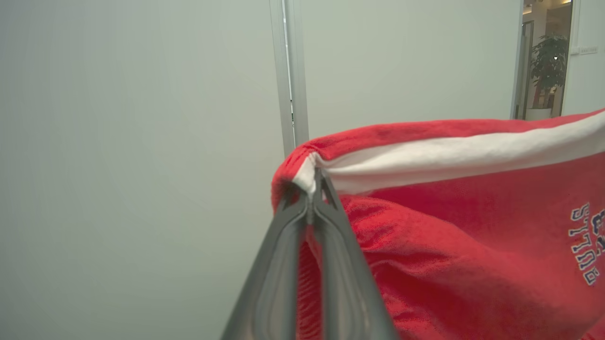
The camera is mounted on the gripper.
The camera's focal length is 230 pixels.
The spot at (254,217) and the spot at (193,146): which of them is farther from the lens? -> the spot at (254,217)
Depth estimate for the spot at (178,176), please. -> The camera is 43.5 centimetres from the spot at (178,176).
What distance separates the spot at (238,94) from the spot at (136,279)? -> Looks like 43.2 centimetres.
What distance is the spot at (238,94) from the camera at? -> Approximately 43.7 centimetres.
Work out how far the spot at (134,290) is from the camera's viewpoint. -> Looks like 46.0 centimetres.
